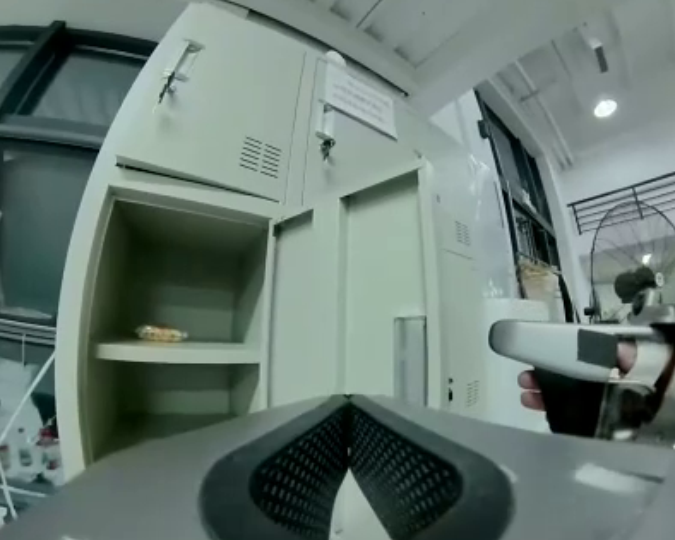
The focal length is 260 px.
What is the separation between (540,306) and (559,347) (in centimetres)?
100.0

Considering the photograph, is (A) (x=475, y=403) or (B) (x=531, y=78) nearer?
(A) (x=475, y=403)

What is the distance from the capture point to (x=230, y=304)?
711mm

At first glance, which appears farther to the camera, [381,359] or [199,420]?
[199,420]

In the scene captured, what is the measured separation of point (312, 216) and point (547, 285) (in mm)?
2359

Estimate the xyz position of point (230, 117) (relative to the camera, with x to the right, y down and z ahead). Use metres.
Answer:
(-0.179, -0.253, 0.380)

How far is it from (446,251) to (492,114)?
15.113 feet

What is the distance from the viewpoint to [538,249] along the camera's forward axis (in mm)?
3295

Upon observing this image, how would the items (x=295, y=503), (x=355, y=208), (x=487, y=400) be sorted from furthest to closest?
1. (x=487, y=400)
2. (x=355, y=208)
3. (x=295, y=503)

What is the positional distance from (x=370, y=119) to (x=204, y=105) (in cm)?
38.1

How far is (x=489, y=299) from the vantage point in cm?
70.9

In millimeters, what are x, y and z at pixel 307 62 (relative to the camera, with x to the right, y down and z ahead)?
(-74, -476, 503)

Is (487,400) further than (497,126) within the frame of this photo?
No

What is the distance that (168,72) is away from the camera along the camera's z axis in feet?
1.06

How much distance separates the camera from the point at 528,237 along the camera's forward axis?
10.186ft

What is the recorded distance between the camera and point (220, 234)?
1.564ft

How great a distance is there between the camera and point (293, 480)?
0.07 metres

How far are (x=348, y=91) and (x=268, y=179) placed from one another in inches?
13.70

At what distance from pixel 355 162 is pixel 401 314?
1.289ft

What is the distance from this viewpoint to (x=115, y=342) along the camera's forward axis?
0.32 metres

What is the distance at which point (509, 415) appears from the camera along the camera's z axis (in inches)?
24.18

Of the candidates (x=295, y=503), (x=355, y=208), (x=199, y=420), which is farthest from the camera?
(x=199, y=420)

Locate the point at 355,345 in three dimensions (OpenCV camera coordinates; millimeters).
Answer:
(18, 79, 264)
